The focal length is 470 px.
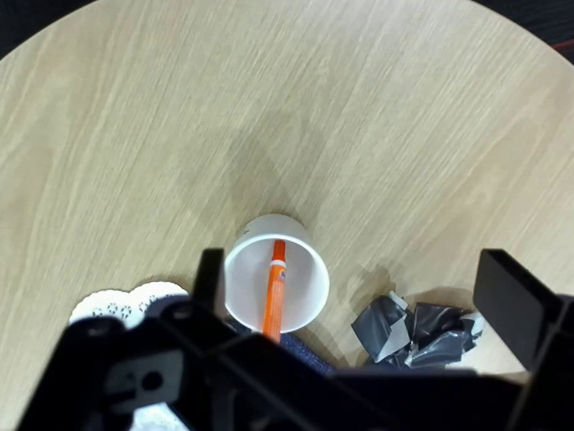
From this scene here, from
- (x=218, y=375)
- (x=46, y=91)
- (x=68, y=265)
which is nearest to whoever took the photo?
(x=218, y=375)

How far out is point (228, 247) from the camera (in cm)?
47.9

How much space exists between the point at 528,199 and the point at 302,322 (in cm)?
26.6

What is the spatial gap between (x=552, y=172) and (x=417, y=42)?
0.638 feet

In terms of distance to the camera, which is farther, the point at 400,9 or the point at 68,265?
the point at 68,265

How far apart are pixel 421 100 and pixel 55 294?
16.50 inches

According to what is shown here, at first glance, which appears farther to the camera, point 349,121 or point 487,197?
point 487,197

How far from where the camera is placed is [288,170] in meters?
0.46

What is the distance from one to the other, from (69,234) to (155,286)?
0.10 meters

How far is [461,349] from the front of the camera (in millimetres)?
509

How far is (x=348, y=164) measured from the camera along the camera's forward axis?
1.515ft

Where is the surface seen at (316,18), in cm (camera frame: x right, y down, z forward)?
(2.6, -17.4, 41.3)

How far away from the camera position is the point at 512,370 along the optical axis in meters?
0.56

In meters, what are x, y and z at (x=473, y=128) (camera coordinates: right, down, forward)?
(0.180, -0.084, 0.461)

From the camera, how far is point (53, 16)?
105.1 cm

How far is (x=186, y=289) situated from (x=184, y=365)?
0.39 metres

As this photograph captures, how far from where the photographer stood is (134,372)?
0.357ft

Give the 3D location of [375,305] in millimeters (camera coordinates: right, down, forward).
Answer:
(90, 92, 487)

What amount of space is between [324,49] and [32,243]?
0.34 meters

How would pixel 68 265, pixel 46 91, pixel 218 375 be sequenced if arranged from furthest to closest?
1. pixel 68 265
2. pixel 46 91
3. pixel 218 375

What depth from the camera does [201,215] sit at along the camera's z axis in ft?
1.53

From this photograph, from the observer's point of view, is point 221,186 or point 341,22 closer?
point 341,22

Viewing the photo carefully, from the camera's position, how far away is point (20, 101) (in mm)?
417
